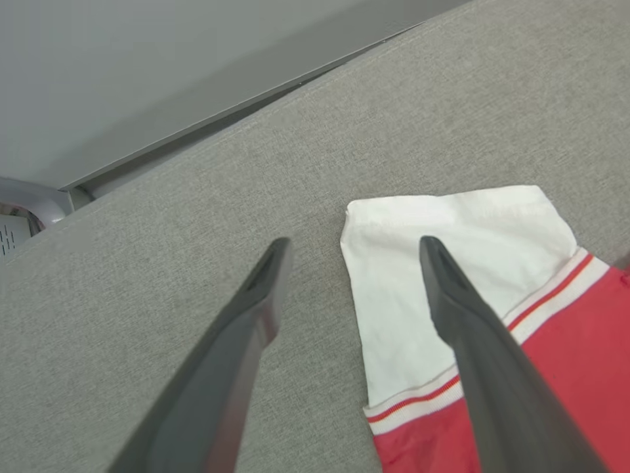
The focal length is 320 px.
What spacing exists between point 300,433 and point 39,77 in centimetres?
41.6

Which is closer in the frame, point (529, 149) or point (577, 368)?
point (577, 368)

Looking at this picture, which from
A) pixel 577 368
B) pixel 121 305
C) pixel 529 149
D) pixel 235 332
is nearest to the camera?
pixel 235 332

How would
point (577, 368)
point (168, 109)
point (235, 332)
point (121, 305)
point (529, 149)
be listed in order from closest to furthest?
1. point (235, 332)
2. point (577, 368)
3. point (529, 149)
4. point (121, 305)
5. point (168, 109)

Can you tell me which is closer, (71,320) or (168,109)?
(71,320)

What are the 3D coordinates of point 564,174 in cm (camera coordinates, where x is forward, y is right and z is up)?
(19.0, 16.1, 4.0)

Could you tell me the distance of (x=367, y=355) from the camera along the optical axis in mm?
188

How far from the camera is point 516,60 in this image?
21.2cm

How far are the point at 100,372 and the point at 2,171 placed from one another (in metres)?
0.416

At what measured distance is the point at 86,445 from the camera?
0.682 ft

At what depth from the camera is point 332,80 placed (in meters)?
0.229

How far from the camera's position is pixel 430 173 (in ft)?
0.663

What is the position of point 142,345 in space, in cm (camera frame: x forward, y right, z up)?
(21.0, -10.8, -6.8)

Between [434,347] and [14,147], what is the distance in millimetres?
535

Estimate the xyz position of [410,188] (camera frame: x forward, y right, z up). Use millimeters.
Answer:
(202, 62, 32)

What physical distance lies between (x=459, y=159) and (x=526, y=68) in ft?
0.295

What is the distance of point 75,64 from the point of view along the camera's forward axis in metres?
0.335

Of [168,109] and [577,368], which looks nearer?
[577,368]

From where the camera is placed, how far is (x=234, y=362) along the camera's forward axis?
0.223ft

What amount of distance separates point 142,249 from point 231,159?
0.280ft

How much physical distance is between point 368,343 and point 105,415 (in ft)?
0.558

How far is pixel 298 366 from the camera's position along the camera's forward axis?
0.639ft

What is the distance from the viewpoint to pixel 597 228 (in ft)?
0.598
